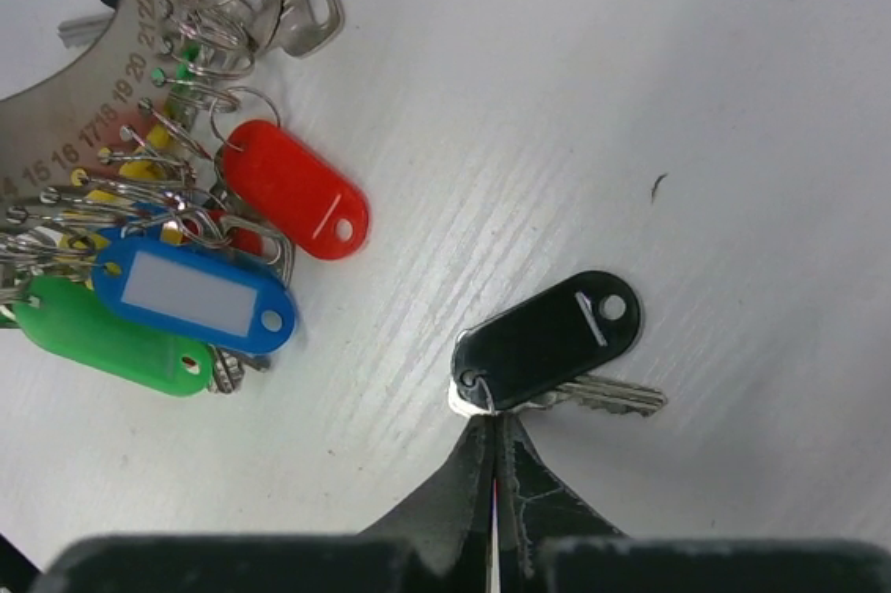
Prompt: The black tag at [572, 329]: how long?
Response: 5.0 cm

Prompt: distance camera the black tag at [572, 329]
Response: 14.7 cm

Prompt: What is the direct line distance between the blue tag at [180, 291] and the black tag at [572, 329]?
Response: 9.6 cm

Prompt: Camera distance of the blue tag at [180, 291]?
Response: 15.0 cm

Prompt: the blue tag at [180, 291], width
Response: 2.1 cm

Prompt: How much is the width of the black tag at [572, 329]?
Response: 2.1 cm

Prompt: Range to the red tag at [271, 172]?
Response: 16.5 cm

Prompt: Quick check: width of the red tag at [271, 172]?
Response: 2.2 cm

